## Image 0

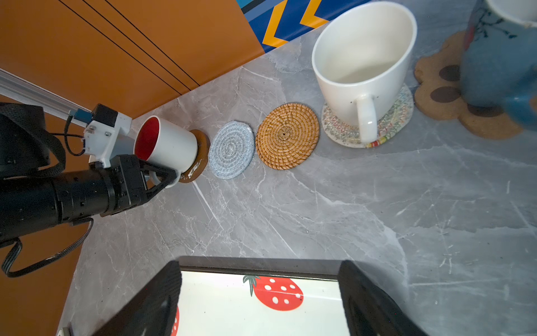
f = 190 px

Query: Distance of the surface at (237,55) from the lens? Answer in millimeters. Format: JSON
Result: {"estimate_mm": 428}
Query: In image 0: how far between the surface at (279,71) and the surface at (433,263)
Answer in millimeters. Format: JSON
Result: {"estimate_mm": 331}
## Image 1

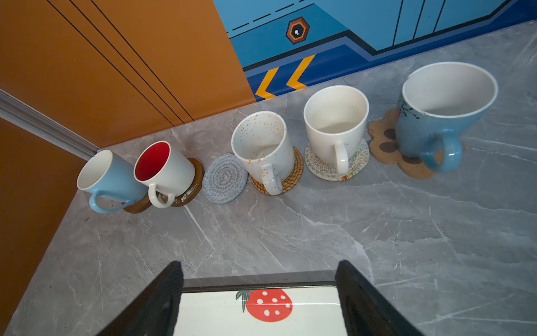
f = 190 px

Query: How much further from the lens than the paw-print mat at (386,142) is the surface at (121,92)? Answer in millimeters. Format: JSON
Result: {"estimate_mm": 173}
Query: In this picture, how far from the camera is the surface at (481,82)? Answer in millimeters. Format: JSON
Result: {"estimate_mm": 207}
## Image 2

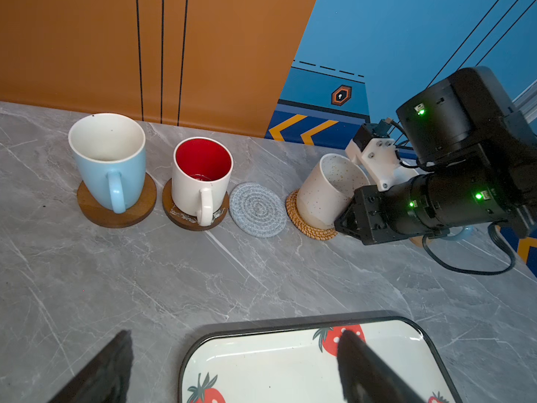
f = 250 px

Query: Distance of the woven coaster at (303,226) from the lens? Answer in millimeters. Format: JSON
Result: {"estimate_mm": 451}
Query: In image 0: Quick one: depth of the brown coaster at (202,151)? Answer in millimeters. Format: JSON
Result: {"estimate_mm": 374}
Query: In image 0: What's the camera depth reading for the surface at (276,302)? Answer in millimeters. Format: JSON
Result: {"estimate_mm": 232}
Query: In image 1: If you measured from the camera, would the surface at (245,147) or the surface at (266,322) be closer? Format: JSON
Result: {"estimate": "surface at (266,322)"}
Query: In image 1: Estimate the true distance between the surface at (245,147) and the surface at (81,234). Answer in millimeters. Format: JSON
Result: {"estimate_mm": 475}
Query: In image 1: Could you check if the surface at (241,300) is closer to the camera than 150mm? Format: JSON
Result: {"estimate": false}
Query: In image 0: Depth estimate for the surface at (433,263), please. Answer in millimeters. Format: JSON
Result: {"estimate_mm": 179}
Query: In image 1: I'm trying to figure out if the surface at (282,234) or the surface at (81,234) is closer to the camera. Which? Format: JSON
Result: {"estimate": "surface at (282,234)"}
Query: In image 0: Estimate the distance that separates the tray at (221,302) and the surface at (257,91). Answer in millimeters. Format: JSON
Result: {"estimate_mm": 336}
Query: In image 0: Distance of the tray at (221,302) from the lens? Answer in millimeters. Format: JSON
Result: {"estimate_mm": 267}
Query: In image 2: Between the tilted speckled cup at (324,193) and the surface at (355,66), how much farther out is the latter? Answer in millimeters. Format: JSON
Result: {"estimate_mm": 134}
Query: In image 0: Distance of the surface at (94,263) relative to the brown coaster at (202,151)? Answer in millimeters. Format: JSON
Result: {"estimate_mm": 398}
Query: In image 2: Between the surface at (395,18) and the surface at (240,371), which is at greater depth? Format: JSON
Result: {"estimate": "surface at (395,18)"}
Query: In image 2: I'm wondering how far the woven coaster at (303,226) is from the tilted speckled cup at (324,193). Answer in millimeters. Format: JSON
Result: {"estimate_mm": 83}
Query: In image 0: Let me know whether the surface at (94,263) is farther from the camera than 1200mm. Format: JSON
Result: {"estimate": false}
